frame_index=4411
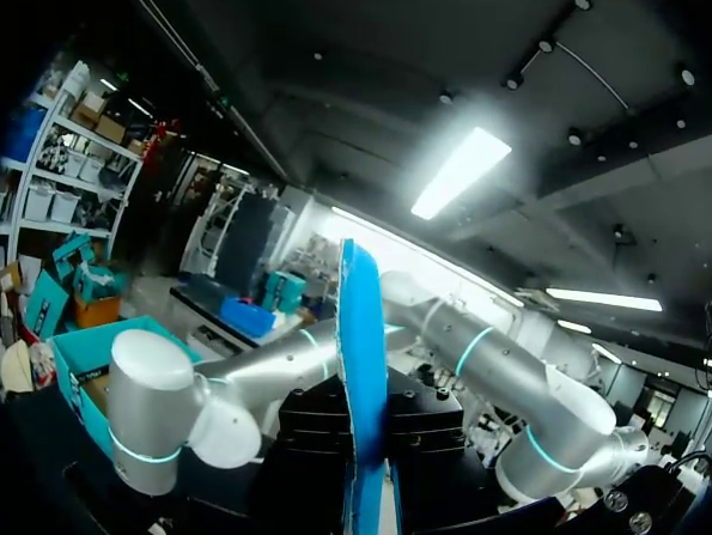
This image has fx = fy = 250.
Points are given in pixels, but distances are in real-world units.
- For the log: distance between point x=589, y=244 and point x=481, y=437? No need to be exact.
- About 2.9 meters
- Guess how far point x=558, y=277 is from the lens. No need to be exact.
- About 4.5 meters
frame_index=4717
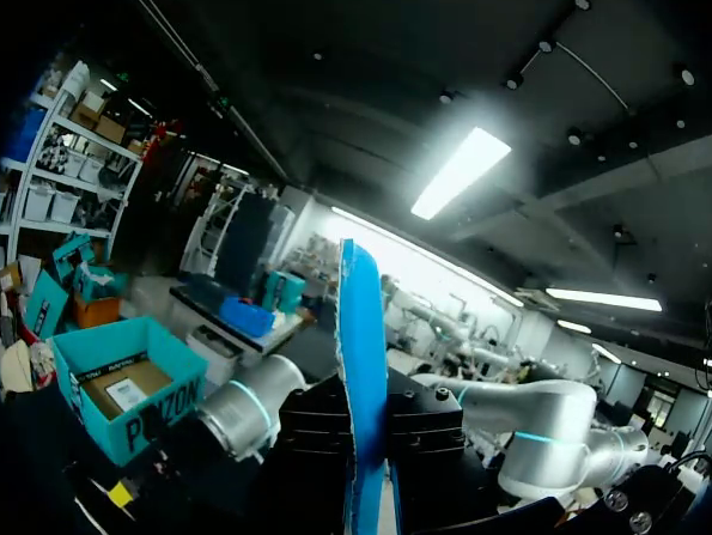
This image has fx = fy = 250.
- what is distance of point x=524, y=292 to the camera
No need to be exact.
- About 5.4 meters
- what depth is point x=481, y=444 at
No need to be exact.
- About 1.7 meters
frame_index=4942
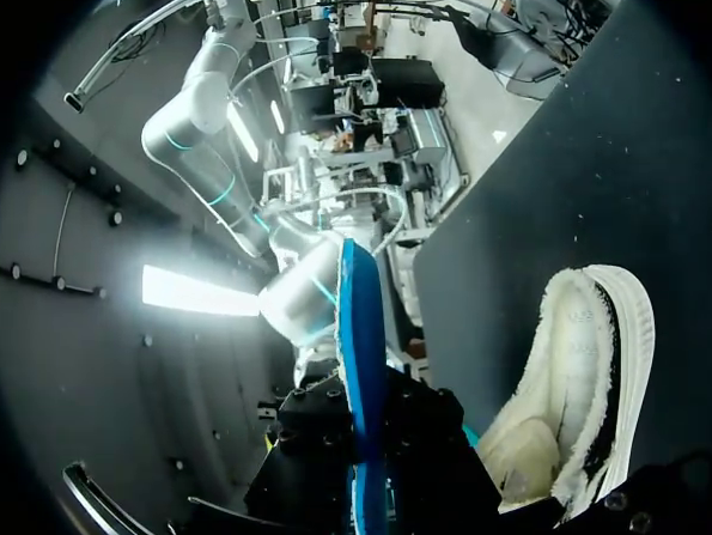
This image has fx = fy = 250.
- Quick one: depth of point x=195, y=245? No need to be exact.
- About 3.4 meters
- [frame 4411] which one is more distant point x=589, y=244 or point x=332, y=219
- Point x=332, y=219
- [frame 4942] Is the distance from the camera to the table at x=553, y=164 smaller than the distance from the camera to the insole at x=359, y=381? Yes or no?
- No
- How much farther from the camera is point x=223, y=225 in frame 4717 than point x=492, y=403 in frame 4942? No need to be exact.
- 3.6 meters
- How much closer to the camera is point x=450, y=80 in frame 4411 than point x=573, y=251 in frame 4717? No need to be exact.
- 1.3 meters
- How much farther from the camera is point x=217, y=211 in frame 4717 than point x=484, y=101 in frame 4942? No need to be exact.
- 2.7 meters
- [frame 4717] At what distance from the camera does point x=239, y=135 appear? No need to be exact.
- About 3.9 meters
